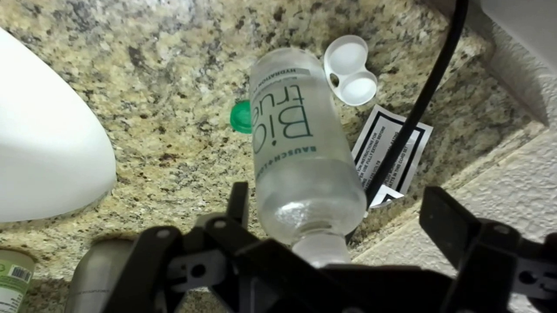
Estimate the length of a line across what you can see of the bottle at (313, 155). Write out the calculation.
True size ≈ 5.5 cm
Edge pixels: (254, 162), (349, 152)
Size in the image = √((349 − 254)² + (162 − 152)²) = 96 px
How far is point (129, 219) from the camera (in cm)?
40.0
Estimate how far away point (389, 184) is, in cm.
24.9
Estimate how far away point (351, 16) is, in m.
0.220
